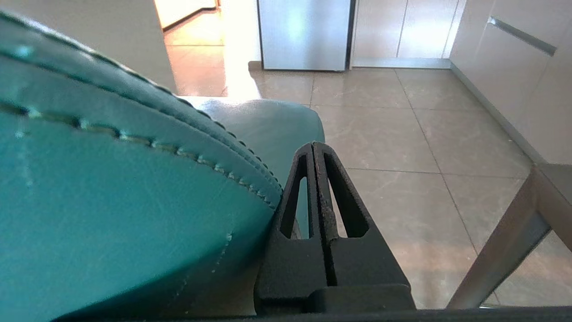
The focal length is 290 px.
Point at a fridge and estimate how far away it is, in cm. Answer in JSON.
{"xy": [304, 25], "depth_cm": 199.1}
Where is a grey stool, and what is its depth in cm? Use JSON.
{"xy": [551, 210], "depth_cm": 38.8}
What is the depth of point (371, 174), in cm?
127.5
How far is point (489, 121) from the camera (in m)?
1.58
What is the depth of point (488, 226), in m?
1.03
